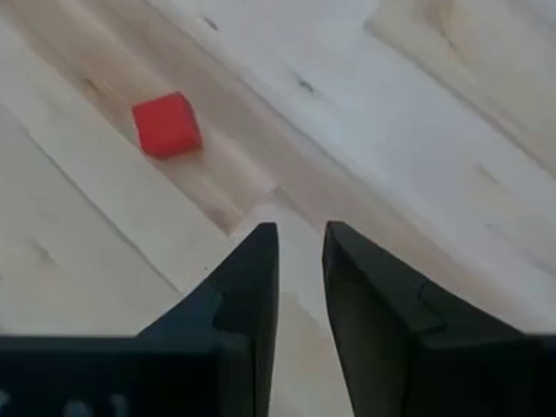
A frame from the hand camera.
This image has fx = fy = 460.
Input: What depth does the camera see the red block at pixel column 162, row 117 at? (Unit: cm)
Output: It's roughly 27.0 cm from the lens.
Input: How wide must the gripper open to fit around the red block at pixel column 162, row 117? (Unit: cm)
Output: Approximately 3.4 cm.
